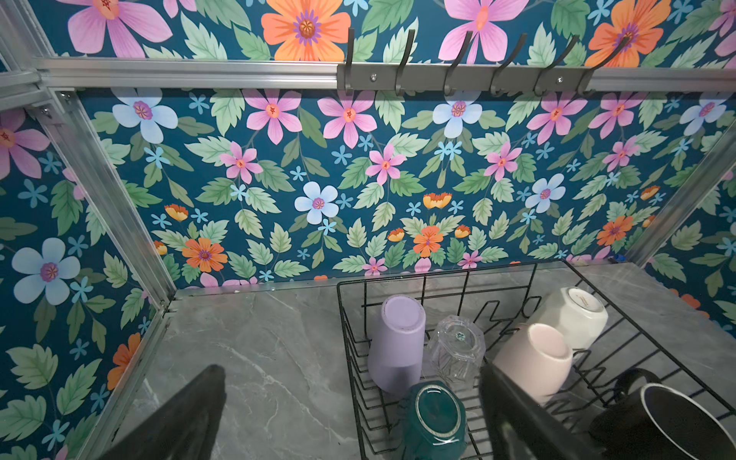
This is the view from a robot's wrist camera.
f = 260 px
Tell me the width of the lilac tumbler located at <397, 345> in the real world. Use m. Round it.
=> 0.07 m
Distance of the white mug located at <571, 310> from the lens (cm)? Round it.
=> 38 cm
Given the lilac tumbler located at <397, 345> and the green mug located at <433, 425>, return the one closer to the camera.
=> the green mug
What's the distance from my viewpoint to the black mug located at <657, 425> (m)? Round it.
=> 0.28 m
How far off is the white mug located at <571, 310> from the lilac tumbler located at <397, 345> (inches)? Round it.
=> 11 in
